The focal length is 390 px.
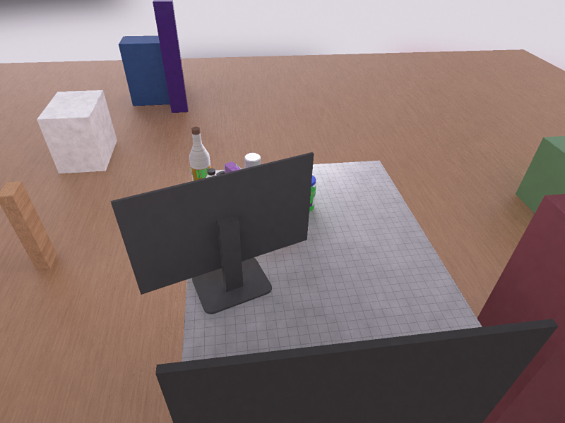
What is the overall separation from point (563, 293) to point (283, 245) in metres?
0.893

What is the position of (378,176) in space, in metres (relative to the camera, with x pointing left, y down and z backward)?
(-0.425, -0.154, -1.740)

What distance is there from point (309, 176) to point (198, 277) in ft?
1.589

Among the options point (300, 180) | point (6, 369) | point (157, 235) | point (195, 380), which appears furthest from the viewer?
point (6, 369)

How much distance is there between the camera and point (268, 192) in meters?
1.087

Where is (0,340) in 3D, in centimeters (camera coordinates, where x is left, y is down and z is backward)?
(145.6, 66.9, -203.7)

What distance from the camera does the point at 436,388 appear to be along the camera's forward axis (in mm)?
1001

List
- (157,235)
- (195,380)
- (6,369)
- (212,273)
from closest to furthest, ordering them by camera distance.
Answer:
(195,380), (157,235), (212,273), (6,369)

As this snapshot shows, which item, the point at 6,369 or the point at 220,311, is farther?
the point at 6,369

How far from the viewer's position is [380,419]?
107.3 centimetres

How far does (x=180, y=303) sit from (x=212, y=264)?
1.207 meters

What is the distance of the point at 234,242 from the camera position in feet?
3.621

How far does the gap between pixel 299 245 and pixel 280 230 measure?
0.215 meters

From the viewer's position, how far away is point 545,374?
1399 mm

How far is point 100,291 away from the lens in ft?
7.534

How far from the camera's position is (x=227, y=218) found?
1.070 metres

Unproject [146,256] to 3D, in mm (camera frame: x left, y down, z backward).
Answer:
(354, 117, -1027)

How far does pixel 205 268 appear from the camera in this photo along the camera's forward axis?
1.153m

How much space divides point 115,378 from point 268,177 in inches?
56.87

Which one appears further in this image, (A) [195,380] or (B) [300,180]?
(B) [300,180]

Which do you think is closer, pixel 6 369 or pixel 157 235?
pixel 157 235

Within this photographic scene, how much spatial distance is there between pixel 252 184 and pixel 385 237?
0.619 m

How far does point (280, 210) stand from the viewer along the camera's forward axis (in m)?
1.149
